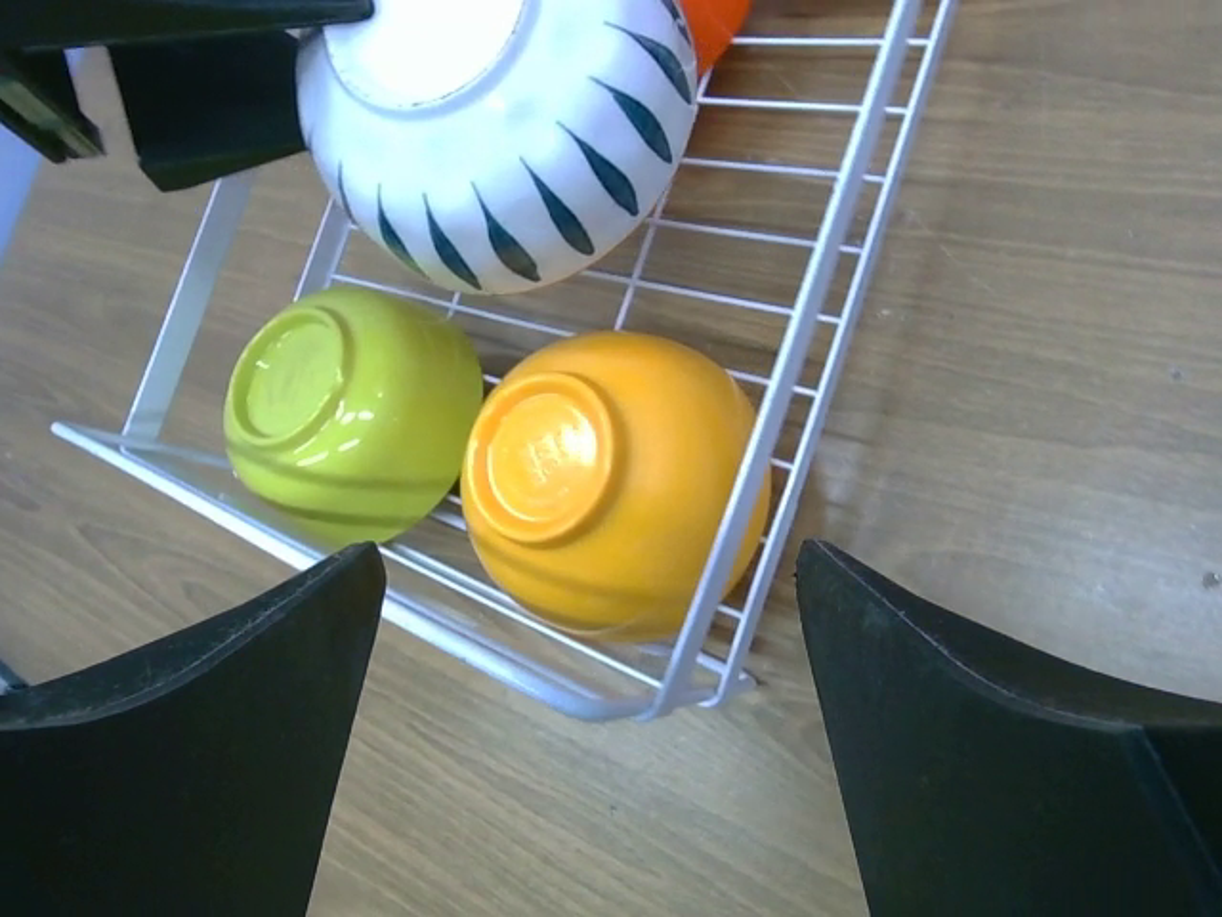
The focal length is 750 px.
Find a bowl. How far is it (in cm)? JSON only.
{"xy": [499, 142], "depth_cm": 17.4}
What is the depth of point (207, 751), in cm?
8.7
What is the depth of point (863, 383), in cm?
29.1
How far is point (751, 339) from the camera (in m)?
0.315
